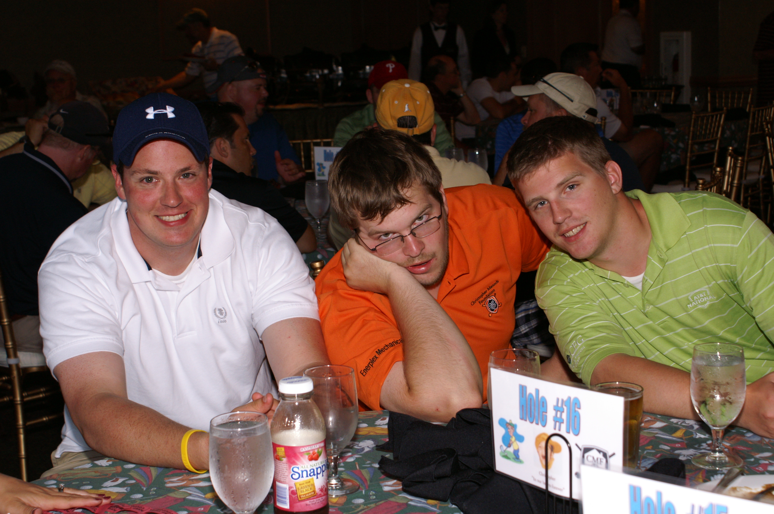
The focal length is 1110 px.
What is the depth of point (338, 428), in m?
1.502
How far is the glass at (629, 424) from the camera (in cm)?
157.9
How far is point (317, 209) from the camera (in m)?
3.392
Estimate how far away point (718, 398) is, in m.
1.641
